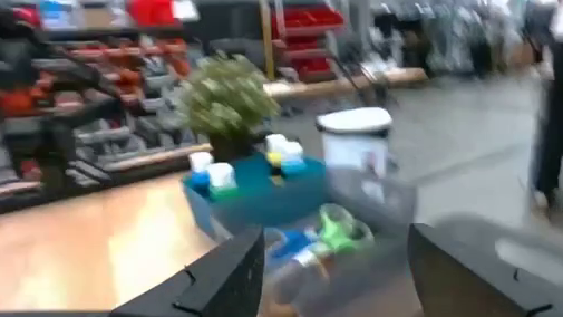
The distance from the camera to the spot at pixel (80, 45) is 208.0 centimetres.
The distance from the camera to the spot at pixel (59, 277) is 43.1 centimetres.
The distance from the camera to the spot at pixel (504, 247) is 28.8 centimetres.
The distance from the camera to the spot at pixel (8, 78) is 47.3 centimetres.
